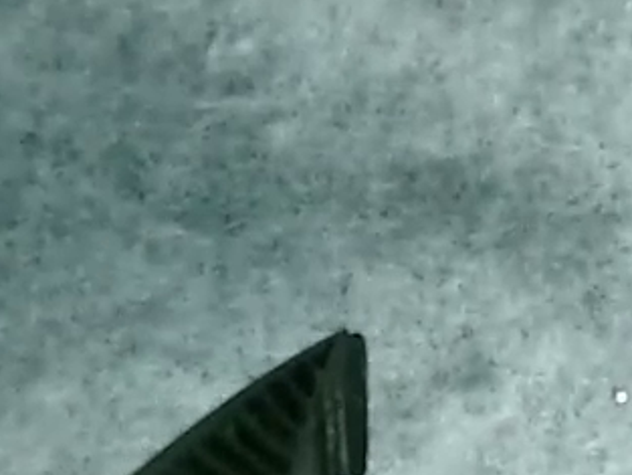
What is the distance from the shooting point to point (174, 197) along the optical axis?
15.0 cm

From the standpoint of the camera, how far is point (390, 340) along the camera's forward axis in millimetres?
153

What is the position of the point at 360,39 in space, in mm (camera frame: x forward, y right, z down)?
(141, 7, -31)

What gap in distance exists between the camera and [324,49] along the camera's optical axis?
0.465ft

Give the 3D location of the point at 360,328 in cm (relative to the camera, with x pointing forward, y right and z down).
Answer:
(15.3, 0.7, 1.5)

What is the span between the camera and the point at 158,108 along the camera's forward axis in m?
0.147

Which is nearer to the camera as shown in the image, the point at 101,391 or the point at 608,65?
the point at 608,65

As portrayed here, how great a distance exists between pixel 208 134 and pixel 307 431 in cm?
5.8

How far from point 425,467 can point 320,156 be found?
57mm

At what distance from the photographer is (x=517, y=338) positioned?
0.151m

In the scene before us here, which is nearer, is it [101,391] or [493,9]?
[493,9]

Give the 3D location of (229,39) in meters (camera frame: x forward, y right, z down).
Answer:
(0.143, -0.013, -0.031)

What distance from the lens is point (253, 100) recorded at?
14.5 cm

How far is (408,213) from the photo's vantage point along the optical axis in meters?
0.147

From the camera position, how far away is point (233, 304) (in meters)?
0.154

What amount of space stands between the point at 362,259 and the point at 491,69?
0.037 meters

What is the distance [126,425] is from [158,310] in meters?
0.021

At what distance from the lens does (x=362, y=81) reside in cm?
14.3

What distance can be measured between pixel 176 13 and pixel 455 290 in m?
0.062
